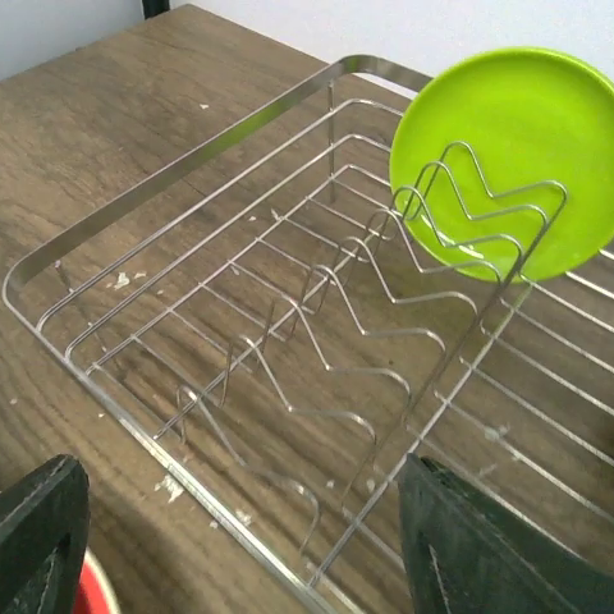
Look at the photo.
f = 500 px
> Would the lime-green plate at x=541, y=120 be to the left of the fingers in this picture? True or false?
false
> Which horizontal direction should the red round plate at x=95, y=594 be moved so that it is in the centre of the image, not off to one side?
right
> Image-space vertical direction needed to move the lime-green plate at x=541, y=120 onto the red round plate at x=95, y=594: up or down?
down
